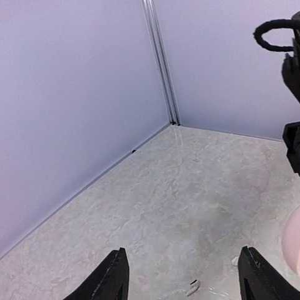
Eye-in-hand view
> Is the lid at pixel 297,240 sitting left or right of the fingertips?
right
